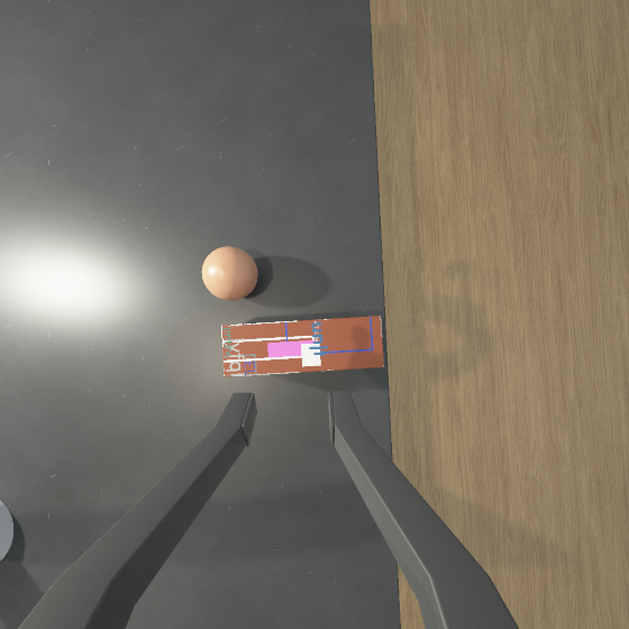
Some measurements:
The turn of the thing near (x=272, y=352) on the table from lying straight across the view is 3°.
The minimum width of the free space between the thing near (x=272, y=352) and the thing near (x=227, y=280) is 2.7 cm.
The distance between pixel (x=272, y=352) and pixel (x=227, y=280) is 8.2 cm.
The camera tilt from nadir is 2°.
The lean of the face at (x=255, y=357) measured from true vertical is 90°.
